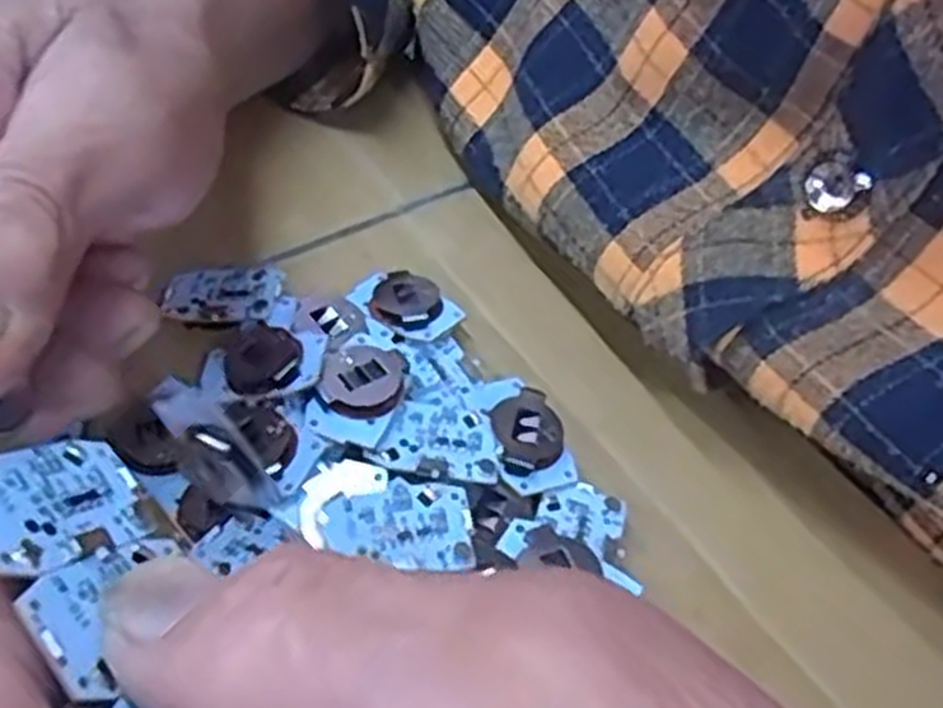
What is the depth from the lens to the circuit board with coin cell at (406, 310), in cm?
24.8
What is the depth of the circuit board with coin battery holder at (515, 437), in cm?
22.1
